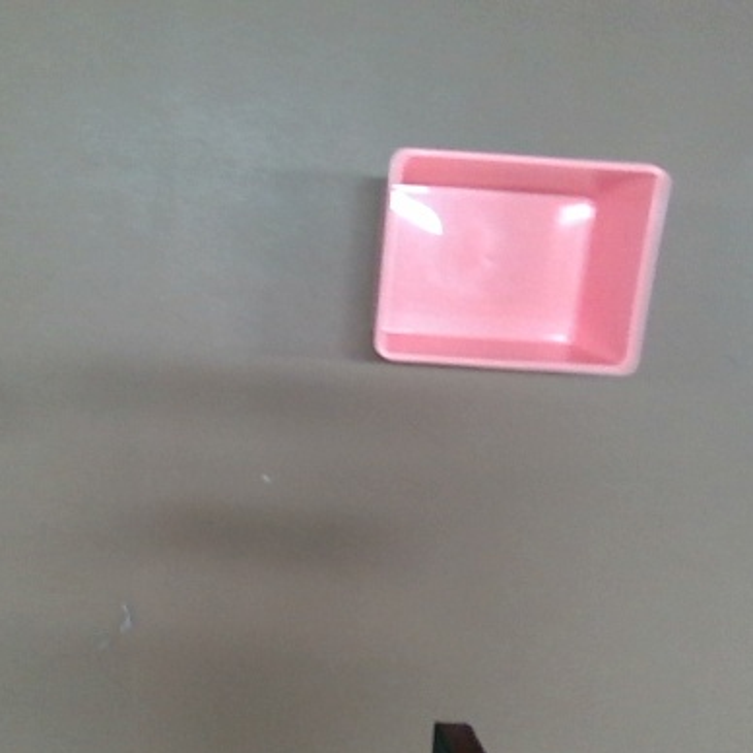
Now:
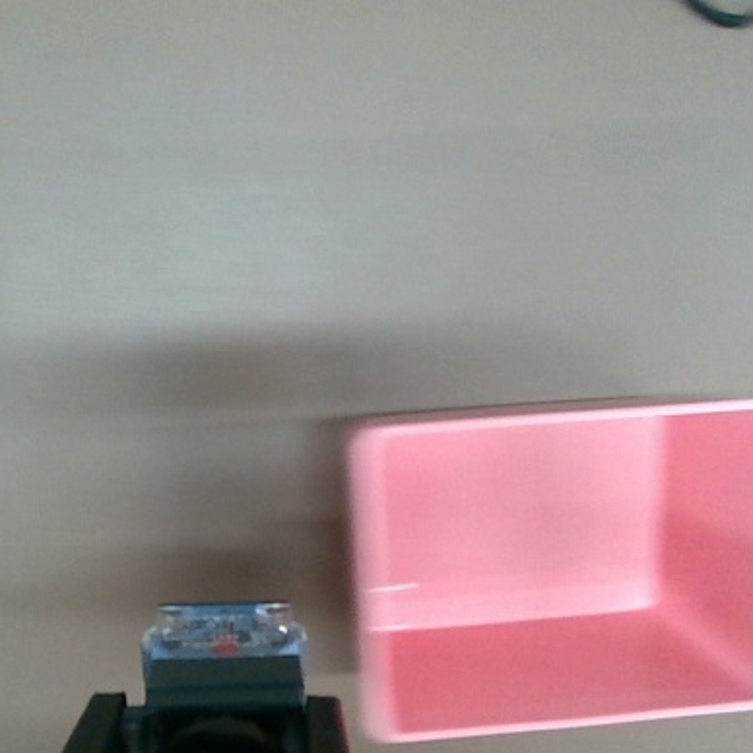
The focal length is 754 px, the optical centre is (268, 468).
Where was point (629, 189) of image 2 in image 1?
[590, 40]
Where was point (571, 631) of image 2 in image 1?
[512, 343]
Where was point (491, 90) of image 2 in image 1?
out of view
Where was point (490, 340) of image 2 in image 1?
[483, 134]
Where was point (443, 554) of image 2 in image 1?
[433, 279]
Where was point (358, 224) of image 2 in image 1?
[406, 41]
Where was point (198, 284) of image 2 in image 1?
[297, 69]
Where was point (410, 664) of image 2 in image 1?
[401, 339]
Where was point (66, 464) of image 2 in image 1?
[194, 182]
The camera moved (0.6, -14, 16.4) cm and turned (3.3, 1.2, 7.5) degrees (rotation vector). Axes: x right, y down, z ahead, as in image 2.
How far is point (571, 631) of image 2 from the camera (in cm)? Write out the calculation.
Match in image 1: (512, 343)
Lens distortion: small
With the camera's turn undone = (512, 343) rotated by (-3.3, -1.2, -7.5) degrees = (477, 359)
Disparity in y = 359 - 631 = -272 px
Pixels from centre = 359 - 468 = -109 px
Depth = (focal length · move down - pixels from centre · move ahead) / disparity = (754 · (-14) - (-109) · 16.4) / (-272) = (-10556 - (-1787.6)) / (-272) = -8768.4 / (-272) = 32.2 cm
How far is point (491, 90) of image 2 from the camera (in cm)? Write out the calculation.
Match in image 1: out of view, so can't triangulate
Depth ≈ 28.6 cm
